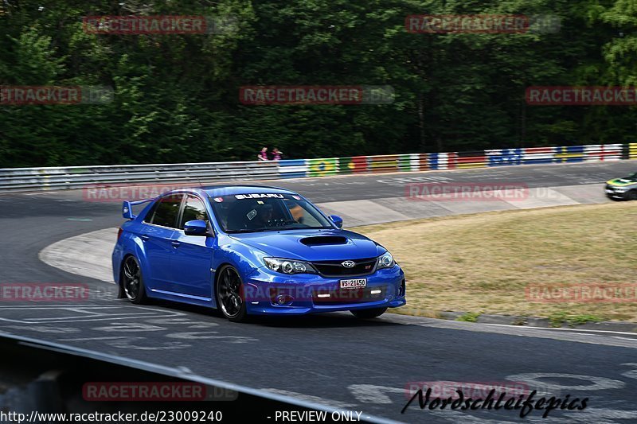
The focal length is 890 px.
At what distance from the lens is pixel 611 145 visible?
55062mm

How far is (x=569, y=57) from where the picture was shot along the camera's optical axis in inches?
2517

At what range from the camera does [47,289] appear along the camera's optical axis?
1330 centimetres

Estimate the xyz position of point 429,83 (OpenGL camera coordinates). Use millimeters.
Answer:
(7548, 8711, -60281)

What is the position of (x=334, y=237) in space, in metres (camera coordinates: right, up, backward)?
(0.19, -0.29, -10.17)

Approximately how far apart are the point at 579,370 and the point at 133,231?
6795mm

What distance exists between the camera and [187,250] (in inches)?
425

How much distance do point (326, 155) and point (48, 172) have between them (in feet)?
77.3

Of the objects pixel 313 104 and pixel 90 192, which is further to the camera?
pixel 313 104

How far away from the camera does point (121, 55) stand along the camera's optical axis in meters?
49.5

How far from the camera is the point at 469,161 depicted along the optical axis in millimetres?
50375

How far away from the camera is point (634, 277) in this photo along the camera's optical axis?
48.8 feet

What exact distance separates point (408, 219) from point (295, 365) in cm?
2262

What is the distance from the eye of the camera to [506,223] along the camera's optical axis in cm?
2227

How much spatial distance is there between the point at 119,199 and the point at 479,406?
1074 inches

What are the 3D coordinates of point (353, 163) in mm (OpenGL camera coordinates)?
(1790, 2510, -45844)

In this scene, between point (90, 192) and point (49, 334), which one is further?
point (90, 192)

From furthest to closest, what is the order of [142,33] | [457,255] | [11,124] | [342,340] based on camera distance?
[142,33], [11,124], [457,255], [342,340]

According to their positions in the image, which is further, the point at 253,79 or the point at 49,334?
the point at 253,79

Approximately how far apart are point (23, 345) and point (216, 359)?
12.1 feet

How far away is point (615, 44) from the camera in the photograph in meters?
61.0

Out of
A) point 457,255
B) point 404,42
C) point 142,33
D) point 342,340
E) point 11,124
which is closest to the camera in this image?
point 342,340

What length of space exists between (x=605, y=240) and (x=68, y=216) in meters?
15.2
